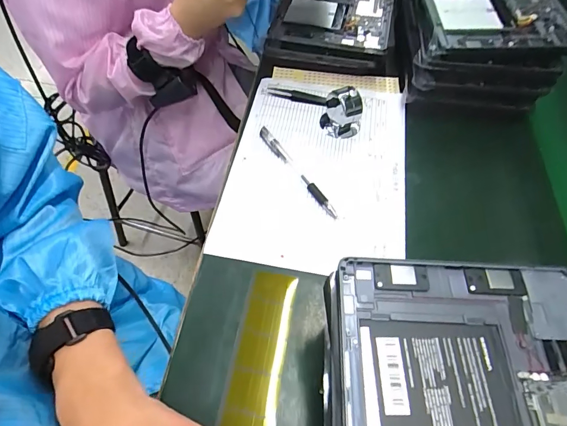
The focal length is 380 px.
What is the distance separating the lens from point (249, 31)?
1.052 meters

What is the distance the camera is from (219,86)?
2.288ft

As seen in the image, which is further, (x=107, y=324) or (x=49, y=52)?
(x=49, y=52)

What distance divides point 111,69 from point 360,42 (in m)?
0.343

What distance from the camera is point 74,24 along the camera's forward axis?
49.0cm

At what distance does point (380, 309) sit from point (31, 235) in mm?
292

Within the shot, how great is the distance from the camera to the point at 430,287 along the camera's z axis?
260mm

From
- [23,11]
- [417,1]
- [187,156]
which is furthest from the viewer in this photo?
[187,156]

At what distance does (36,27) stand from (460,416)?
606mm

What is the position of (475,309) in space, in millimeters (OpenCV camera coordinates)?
(129, 65, 253)

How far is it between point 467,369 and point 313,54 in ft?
1.496

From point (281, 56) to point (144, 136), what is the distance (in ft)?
0.907

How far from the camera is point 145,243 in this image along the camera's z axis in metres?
1.197

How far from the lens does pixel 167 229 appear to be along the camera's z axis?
3.453 ft

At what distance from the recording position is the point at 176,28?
465 mm

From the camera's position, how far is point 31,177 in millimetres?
317

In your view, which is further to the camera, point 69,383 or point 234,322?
point 234,322

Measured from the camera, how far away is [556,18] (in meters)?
0.461

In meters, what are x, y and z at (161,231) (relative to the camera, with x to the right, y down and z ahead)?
(-0.345, 0.051, 1.065)

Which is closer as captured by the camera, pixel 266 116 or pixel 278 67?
pixel 266 116

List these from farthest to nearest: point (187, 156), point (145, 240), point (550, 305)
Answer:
point (145, 240) → point (187, 156) → point (550, 305)

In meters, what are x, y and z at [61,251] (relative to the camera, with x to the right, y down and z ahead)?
(-0.189, 0.033, 0.320)

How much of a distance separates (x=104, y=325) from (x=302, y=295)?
0.179 m
